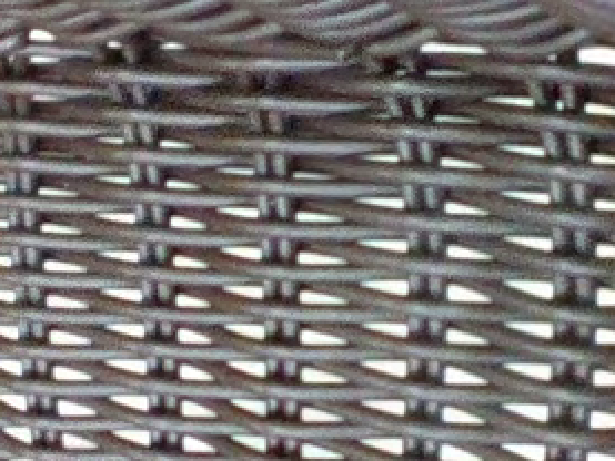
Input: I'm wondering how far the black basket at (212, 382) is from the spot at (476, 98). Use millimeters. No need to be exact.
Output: 63 millimeters
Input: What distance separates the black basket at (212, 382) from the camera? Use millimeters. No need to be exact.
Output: I'd estimate 216 millimeters.
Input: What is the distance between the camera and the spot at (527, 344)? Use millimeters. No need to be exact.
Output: 194 millimeters, roughly.
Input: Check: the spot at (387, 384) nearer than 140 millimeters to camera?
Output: no
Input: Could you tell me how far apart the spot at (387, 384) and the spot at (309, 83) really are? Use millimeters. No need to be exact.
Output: 47 millimeters or so.
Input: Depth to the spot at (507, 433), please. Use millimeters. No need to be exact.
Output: It's roughly 197 millimeters from the lens.
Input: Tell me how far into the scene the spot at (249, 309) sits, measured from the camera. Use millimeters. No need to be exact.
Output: 210 millimeters or so.
